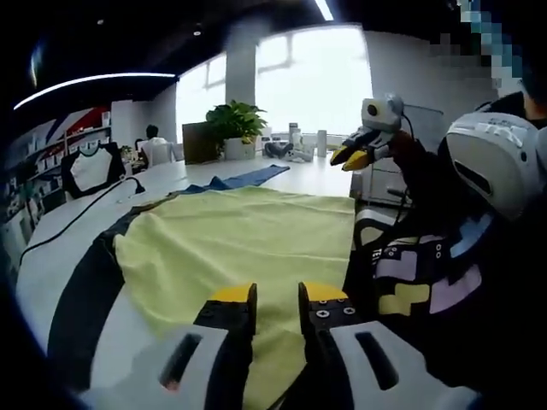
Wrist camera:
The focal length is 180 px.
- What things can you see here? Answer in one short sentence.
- There is yellow-green fabric, a leafy plant, dark cloth, a white table, bright windows, shelves and gripper jaws with yellow tips.
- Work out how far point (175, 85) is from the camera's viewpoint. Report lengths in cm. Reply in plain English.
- Point (175, 85) appears at a camera distance of 319.3 cm.
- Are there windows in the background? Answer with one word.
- Yes
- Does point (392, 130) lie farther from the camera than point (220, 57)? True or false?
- false
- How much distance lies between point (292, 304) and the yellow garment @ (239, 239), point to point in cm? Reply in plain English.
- Between point (292, 304) and the yellow garment @ (239, 239), the distance is 12.3 cm.
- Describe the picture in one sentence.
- A gripper with yellow-tipped jaws is held over a yellow-green piece of cloth spread on a white table in a room with large bright windows, while another gripper device is held up on the right.
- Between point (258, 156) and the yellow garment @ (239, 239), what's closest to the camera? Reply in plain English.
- Measured from the camera, the closer of point (258, 156) and the yellow garment @ (239, 239) is the yellow garment @ (239, 239).
